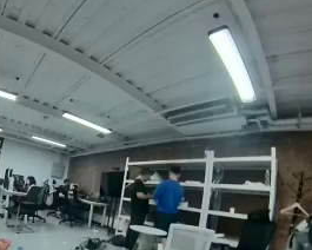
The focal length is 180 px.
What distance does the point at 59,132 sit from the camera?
534.0cm

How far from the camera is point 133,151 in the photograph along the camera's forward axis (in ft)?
16.680

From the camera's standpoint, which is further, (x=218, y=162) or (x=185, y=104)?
(x=185, y=104)

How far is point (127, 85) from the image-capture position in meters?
2.995

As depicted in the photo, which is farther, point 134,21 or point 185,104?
point 185,104

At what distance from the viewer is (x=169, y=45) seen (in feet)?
7.718

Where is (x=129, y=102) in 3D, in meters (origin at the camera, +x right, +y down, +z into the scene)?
(-0.498, -0.464, 3.636)

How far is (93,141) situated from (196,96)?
3644 mm

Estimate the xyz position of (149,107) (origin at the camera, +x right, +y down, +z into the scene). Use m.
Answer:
(-0.102, -0.311, 3.378)

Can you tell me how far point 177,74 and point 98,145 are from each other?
3847 mm

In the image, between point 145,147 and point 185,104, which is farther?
point 145,147

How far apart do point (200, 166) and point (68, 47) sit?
9.801 ft

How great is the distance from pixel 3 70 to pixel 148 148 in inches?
148.32

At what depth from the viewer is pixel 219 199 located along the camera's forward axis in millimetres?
3122

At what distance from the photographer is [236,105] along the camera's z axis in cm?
315.7

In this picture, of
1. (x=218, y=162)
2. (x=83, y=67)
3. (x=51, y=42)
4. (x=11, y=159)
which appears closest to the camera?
(x=51, y=42)

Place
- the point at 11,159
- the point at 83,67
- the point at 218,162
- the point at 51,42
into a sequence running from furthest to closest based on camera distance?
the point at 11,159
the point at 218,162
the point at 83,67
the point at 51,42

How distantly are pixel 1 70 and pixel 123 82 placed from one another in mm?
2132

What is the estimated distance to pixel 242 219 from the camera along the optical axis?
9.166 feet

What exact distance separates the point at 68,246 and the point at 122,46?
319.2 centimetres

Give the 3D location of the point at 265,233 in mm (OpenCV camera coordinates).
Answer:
(1438, 1182, 1865)

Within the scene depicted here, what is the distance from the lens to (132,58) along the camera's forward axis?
256.7 cm

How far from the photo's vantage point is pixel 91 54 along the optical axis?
2.466 meters
